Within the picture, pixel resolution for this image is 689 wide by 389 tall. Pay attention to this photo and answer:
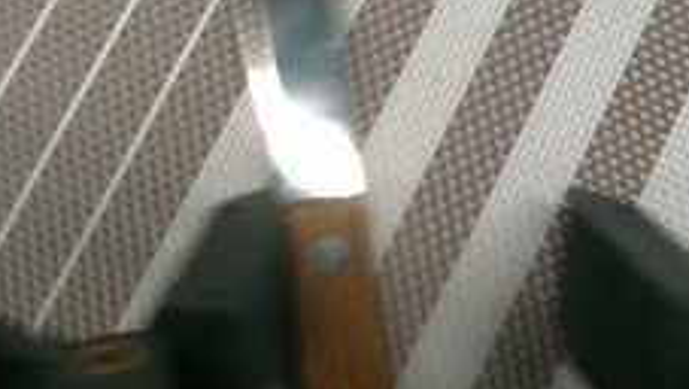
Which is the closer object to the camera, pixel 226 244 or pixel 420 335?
pixel 226 244

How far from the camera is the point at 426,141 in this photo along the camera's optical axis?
111 millimetres

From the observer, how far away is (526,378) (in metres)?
0.106

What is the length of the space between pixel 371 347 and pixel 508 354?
0.027m

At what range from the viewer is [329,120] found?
112 mm

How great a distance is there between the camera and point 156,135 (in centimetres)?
11.3

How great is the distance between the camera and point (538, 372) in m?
0.106

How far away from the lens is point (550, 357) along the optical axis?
0.348 feet

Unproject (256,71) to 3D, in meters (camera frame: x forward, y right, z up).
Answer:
(0.114, -0.015, 0.021)

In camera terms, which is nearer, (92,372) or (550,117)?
(92,372)

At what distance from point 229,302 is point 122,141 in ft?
0.189

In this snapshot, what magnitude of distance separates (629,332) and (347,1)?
0.072 m

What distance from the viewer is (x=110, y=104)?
0.114 meters

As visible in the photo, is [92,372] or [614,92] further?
[614,92]

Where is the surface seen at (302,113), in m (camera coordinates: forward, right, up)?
(0.112, -0.007, 0.014)

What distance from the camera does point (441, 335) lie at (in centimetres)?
10.7

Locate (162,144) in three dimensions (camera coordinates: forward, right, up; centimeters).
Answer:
(11.3, -3.1, 0.8)

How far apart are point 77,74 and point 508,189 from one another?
3.00 inches

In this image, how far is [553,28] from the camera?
4.44 inches
